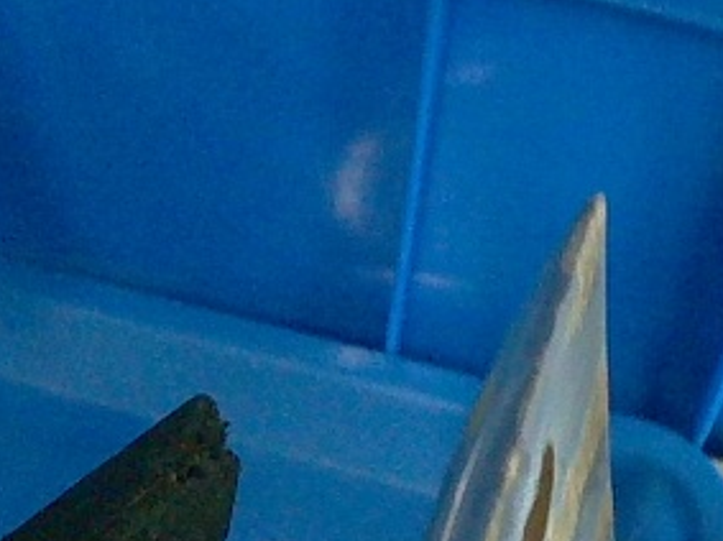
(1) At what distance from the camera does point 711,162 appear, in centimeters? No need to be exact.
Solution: Somewhere near 24 cm.
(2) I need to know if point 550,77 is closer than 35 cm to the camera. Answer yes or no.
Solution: yes
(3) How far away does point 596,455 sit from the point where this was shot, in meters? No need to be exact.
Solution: Looks like 0.17 m.
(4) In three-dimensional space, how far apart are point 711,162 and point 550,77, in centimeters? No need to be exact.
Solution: Straight line: 5 cm.
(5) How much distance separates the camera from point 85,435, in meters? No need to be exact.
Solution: That's 0.33 m.
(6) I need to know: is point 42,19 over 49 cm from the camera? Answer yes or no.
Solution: no
